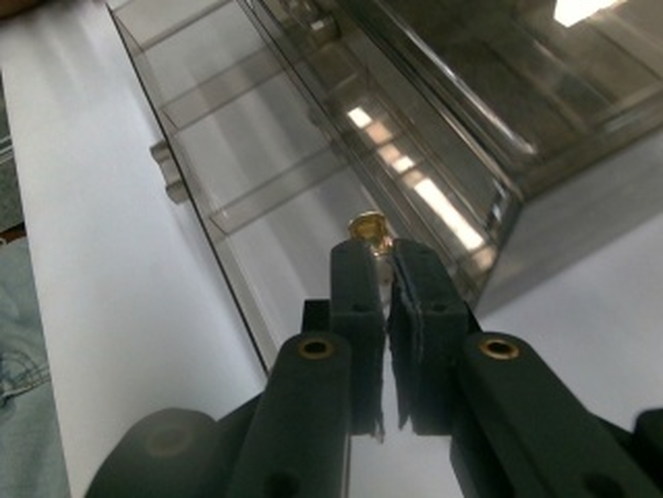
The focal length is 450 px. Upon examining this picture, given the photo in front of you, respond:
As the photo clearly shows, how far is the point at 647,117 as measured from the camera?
0.366ft

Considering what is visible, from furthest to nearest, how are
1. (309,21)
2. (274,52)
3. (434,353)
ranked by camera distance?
1. (274,52)
2. (309,21)
3. (434,353)

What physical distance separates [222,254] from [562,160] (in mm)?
167

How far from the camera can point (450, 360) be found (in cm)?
7.4

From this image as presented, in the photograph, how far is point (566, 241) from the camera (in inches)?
6.31

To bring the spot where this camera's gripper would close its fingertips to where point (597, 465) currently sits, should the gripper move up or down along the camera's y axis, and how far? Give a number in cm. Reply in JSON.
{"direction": "down", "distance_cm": 1.7}

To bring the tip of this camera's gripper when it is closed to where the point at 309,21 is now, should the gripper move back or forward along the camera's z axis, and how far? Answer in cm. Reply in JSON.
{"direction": "forward", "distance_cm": 5.8}

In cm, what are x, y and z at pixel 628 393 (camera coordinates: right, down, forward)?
(11.8, 5.7, 17.6)

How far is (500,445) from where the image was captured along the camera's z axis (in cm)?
5.6

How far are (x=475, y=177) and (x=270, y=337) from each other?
4.82 inches

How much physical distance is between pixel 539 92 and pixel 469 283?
6.8 centimetres

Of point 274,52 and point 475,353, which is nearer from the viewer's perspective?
point 475,353

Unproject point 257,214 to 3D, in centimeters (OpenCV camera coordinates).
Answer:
(-3.8, -1.8, 23.6)

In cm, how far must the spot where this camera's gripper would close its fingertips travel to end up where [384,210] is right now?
11.2

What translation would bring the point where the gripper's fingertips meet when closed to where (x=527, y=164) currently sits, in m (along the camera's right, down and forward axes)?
(0.037, -0.027, -0.003)

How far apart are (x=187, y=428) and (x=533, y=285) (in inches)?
6.95

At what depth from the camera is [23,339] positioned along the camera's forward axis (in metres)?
0.345

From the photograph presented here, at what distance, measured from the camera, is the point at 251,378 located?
0.662ft

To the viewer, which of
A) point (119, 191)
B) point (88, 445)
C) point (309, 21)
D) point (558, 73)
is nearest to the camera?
point (558, 73)

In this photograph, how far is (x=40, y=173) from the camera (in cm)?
27.9

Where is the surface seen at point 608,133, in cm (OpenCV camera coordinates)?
(6.9, -2.9, 11.1)

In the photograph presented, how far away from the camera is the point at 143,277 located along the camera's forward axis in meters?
0.234

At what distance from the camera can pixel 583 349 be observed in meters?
0.186

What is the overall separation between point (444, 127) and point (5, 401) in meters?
0.363

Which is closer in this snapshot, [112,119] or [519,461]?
[519,461]

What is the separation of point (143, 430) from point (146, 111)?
271 millimetres
